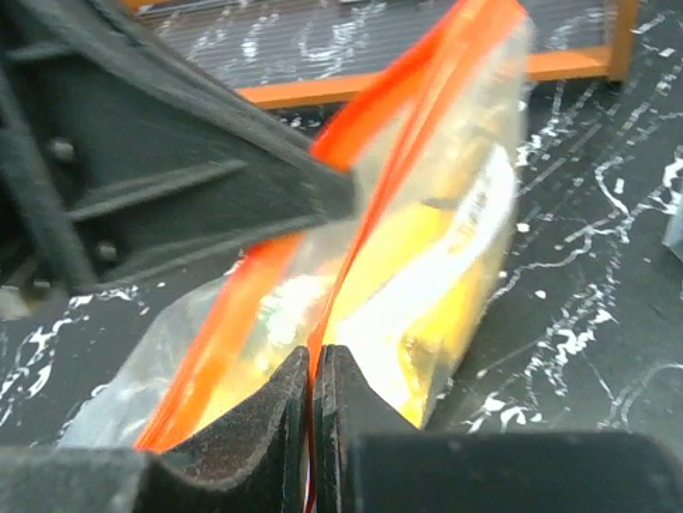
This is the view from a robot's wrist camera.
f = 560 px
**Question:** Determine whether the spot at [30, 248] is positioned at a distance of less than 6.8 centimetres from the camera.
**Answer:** nope

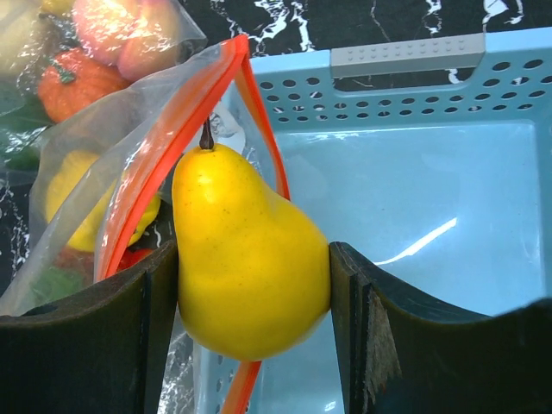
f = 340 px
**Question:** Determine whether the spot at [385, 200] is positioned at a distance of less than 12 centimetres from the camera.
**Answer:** nope

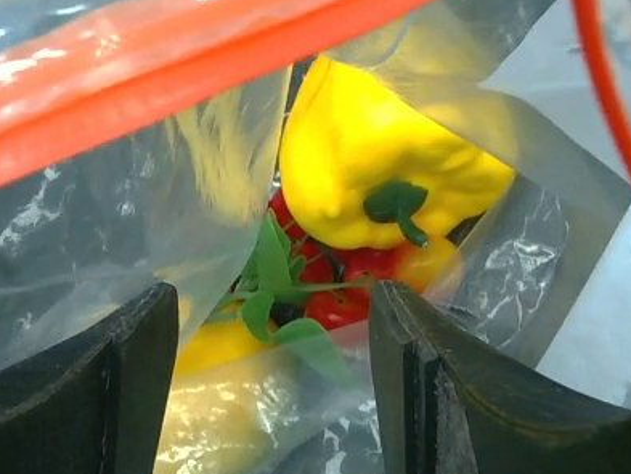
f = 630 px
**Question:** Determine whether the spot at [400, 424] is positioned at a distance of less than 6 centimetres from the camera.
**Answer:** nope

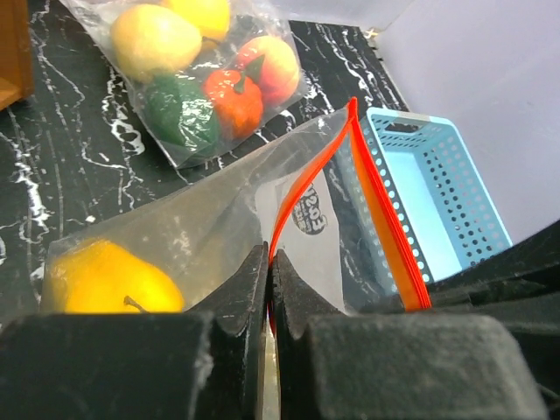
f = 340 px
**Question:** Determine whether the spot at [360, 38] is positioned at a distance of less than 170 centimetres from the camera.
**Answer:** yep

